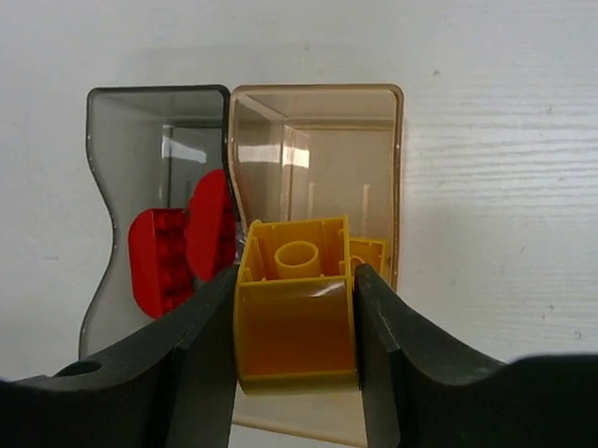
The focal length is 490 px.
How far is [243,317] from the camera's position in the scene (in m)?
0.132

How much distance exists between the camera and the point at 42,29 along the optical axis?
1.096ft

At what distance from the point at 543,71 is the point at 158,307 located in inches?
9.58

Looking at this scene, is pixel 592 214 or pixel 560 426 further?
pixel 592 214

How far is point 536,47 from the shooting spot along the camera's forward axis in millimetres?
244

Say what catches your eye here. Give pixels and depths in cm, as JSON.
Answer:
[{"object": "yellow lego", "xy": [297, 349], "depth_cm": 13.3}, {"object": "amber bin", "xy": [315, 94], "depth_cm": 22.2}]

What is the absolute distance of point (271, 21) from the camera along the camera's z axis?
0.285 m

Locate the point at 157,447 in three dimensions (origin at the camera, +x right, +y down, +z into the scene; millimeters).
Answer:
(-19, 30, 67)

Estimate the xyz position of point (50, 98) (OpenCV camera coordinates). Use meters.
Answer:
(-0.170, -0.086, 0.334)

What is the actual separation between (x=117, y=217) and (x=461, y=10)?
220 millimetres

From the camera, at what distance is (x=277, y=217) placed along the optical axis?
28.3 centimetres

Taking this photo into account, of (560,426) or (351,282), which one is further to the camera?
(351,282)

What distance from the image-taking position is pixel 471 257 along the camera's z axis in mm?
258

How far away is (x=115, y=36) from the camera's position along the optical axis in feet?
1.041

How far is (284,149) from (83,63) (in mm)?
156

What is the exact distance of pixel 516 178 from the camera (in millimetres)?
250

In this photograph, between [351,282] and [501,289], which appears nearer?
[351,282]

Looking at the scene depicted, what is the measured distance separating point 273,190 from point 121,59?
13.9cm
